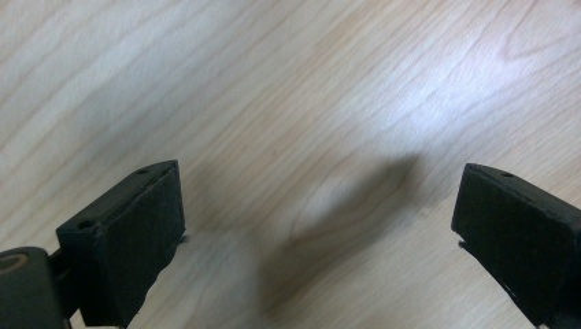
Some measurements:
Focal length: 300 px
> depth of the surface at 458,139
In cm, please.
10.6 centimetres
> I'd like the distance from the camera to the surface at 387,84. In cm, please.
10.1 centimetres
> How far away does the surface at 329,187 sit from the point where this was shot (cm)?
10.7 centimetres
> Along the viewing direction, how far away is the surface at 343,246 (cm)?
11.2 centimetres
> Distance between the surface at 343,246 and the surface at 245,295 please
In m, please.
0.042 metres
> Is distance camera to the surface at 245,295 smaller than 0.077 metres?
nope
